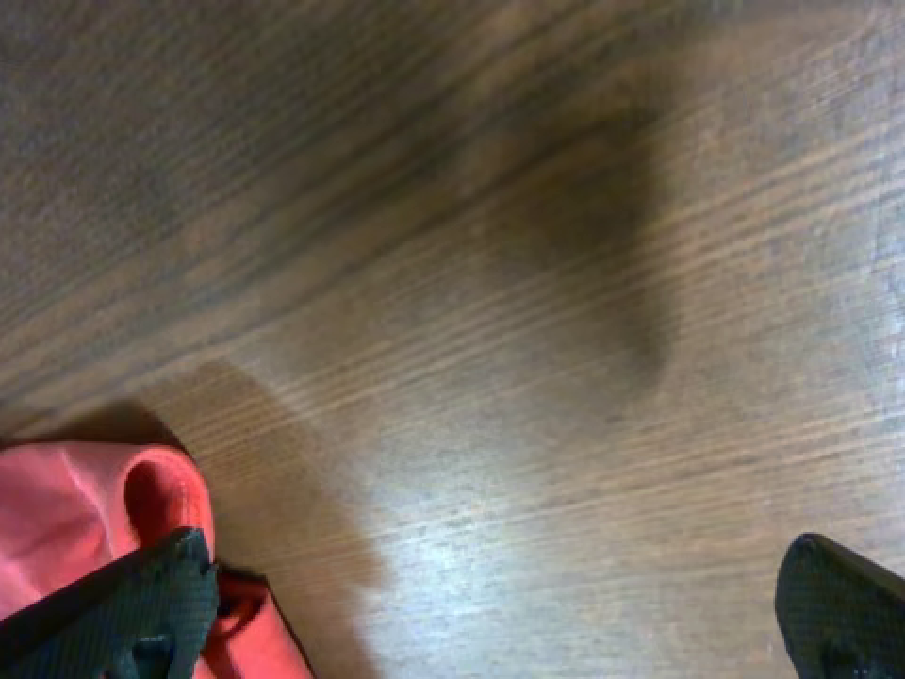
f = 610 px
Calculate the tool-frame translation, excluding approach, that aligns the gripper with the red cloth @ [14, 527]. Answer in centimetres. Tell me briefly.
Move 15.4 cm left and 6.4 cm down.

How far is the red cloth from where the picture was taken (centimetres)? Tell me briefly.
Its depth is about 19.3 cm.

